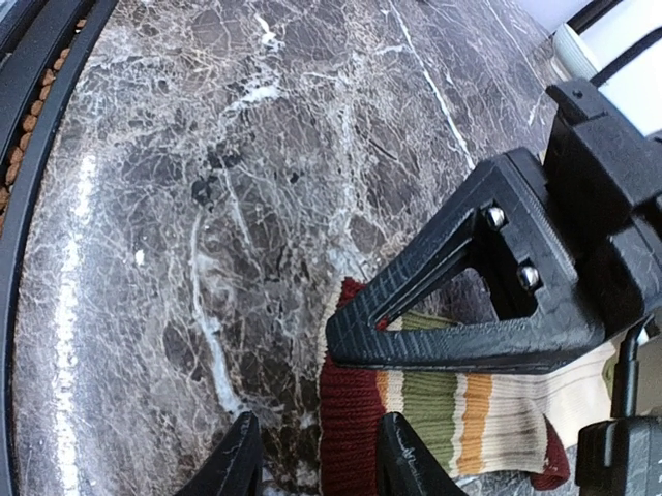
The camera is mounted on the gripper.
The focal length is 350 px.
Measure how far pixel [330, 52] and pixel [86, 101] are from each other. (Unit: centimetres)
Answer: 13.0
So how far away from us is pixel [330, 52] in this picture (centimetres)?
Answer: 17.9
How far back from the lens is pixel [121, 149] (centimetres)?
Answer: 11.3
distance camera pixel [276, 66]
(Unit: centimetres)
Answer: 15.8
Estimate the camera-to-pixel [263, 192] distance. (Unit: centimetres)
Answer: 13.3
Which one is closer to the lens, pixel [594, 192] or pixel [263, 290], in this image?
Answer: pixel [594, 192]
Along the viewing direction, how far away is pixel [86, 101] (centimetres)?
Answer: 11.2
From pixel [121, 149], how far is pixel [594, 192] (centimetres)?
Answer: 15.1
